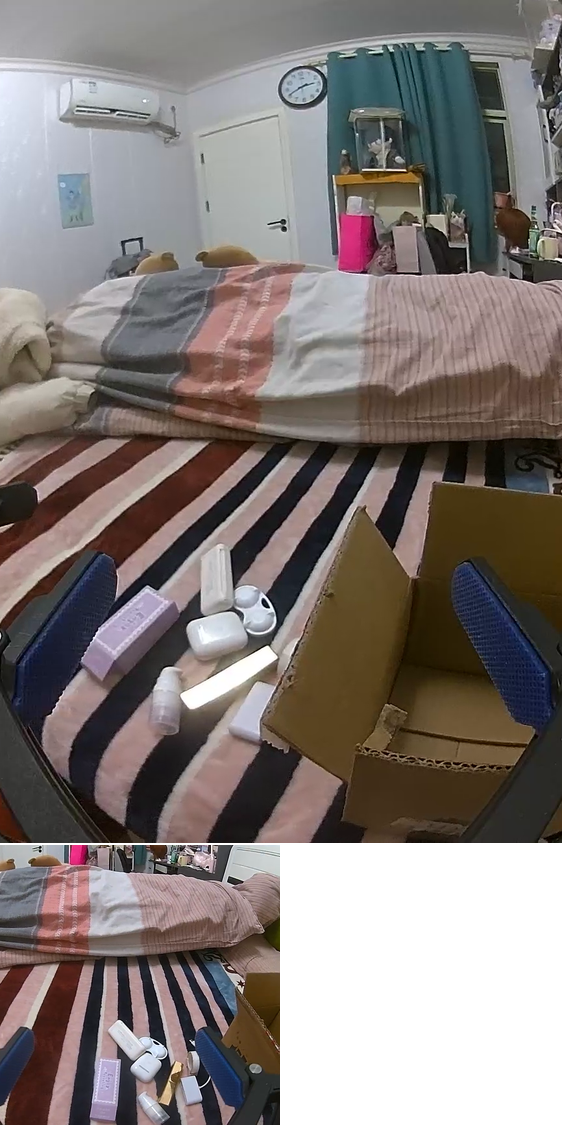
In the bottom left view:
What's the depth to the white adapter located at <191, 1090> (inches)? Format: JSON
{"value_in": 11.2}

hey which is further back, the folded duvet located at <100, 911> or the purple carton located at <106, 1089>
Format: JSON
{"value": "folded duvet"}

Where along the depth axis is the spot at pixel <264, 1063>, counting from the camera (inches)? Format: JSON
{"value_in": 8.4}

